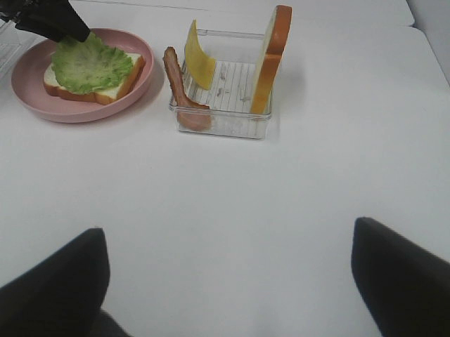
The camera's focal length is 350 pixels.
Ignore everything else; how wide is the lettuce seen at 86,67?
My estimate is 9.7 cm.

